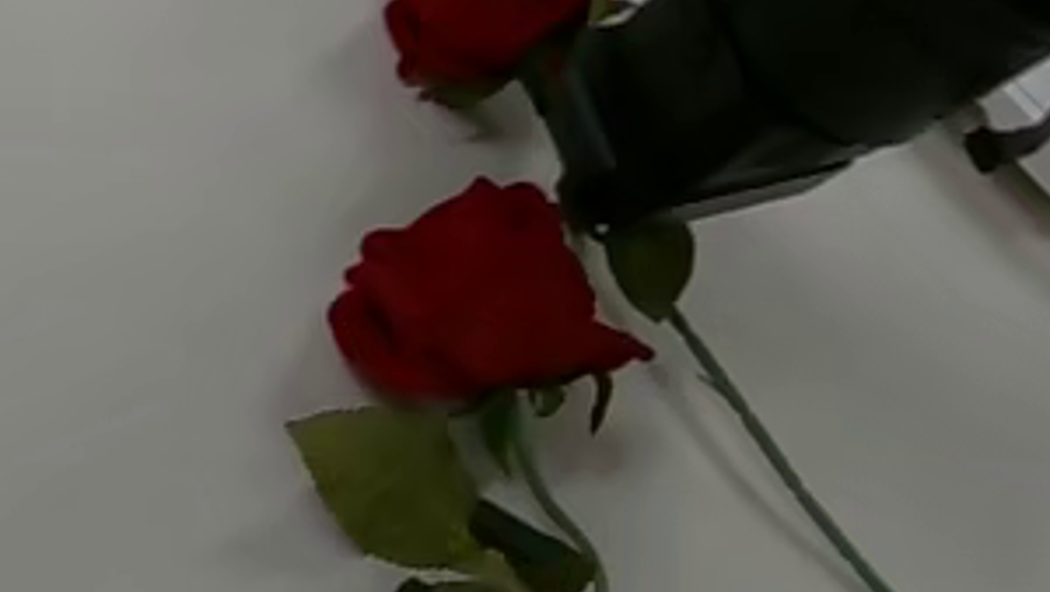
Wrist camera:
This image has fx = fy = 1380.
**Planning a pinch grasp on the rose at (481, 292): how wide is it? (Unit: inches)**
3.1

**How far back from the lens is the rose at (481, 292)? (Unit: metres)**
0.413

